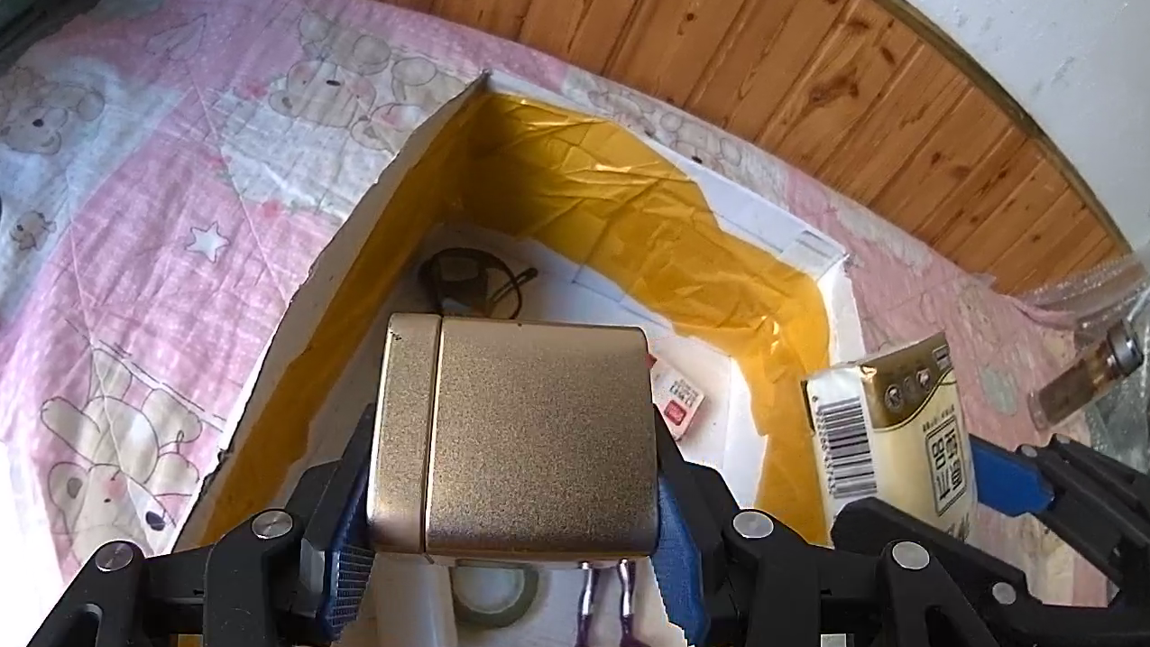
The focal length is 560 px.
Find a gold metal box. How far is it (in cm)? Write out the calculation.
Position in the image: (513, 434)
Edge pixels: (375, 433), (654, 446)
Size in the image = sqrt((654 - 375)^2 + (446 - 433)^2) = 279 px
Physical size: about 5.0 cm
Depth = focal length * physical size / size in the image = 560 * 5.0 / 279 = 10.0 cm
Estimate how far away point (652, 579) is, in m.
0.253
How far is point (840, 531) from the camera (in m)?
0.107
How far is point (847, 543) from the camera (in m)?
0.105
